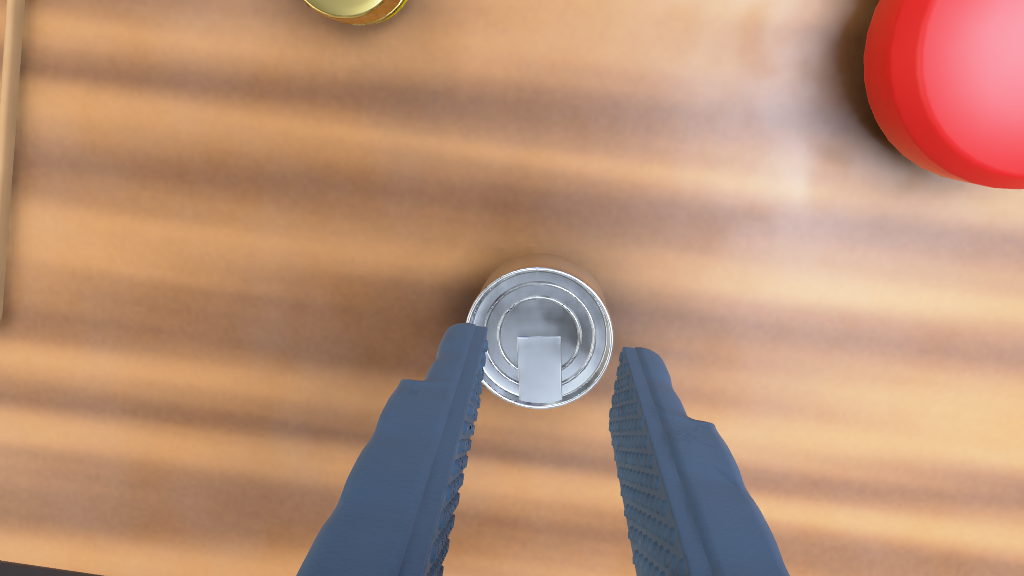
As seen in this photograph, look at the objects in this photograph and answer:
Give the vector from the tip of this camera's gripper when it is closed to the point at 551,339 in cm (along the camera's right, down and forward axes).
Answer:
(0.2, -0.8, 2.8)

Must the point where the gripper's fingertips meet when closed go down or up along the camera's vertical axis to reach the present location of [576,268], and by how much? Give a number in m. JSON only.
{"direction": "up", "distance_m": 0.031}

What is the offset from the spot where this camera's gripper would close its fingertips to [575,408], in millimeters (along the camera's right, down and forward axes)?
(12, 19, 58)

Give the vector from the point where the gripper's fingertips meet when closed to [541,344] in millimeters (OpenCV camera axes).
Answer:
(-1, -7, 28)

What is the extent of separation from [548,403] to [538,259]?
0.047 metres

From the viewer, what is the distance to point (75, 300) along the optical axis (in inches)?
10.52

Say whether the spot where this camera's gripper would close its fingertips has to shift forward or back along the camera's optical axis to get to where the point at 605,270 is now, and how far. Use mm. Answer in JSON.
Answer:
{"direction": "forward", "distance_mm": 44}

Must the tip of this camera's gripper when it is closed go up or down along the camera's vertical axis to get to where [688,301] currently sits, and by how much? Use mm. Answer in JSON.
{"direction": "up", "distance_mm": 20}

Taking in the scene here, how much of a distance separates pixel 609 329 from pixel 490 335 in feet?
0.126

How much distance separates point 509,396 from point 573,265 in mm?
48

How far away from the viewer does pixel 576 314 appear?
23.4 cm

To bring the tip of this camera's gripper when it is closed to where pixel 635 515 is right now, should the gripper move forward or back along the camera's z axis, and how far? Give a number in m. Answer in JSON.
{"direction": "back", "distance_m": 0.056}

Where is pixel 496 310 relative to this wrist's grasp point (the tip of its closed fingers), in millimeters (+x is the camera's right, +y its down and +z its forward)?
(-15, -17, 29)

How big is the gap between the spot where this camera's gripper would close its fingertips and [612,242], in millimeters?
62

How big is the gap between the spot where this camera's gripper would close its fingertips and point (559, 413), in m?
0.063

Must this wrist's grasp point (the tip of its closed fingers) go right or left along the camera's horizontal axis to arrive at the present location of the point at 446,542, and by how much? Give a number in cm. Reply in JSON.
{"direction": "left", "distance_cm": 2.3}

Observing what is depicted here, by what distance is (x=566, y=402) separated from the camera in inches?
9.34

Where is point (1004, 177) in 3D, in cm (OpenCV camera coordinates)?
(13.2, -3.0, 19.7)

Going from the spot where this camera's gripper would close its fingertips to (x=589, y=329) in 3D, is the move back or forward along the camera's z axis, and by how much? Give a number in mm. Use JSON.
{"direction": "forward", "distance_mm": 28}

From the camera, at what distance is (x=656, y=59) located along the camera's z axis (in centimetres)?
23.3
